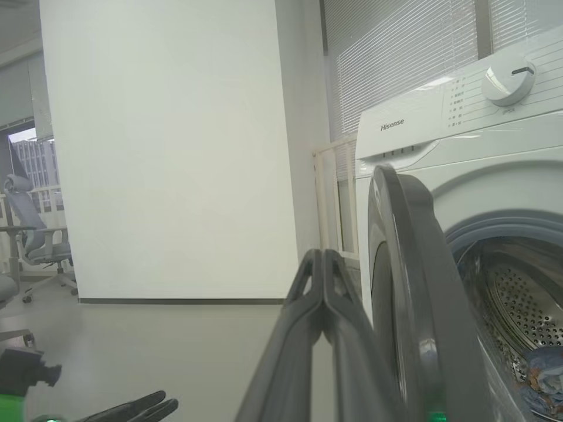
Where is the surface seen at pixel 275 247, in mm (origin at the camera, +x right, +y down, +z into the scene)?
(-35, 214, 1713)

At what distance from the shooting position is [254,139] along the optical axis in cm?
172.4

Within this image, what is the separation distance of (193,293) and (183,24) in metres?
1.615

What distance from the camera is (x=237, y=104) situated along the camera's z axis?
5.642ft

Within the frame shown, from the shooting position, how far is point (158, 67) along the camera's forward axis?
1.801m

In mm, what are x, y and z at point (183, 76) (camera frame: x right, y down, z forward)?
(-583, -803, 1763)

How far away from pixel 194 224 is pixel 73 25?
4.796 feet

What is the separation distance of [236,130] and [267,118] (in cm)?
21.9

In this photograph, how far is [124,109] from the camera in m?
1.905

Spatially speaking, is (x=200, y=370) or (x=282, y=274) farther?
(x=282, y=274)

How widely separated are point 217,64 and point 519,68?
1693mm

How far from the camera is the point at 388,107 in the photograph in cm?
47.7

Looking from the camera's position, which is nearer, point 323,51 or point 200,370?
point 200,370

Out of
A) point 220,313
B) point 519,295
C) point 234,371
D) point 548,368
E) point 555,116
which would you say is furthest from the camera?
point 220,313

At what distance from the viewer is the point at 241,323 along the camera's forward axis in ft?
5.132

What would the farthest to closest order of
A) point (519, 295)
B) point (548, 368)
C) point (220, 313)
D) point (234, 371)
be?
point (220, 313)
point (234, 371)
point (519, 295)
point (548, 368)

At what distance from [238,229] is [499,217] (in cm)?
158.9

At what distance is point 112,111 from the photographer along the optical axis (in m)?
1.916

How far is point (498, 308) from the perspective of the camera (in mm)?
616

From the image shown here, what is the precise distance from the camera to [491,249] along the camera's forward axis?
2.012 ft

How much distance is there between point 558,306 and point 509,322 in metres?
0.104

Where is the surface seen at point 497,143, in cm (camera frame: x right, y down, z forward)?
(26.4, -8.3, 32.1)

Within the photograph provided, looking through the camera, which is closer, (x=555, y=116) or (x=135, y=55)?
(x=555, y=116)
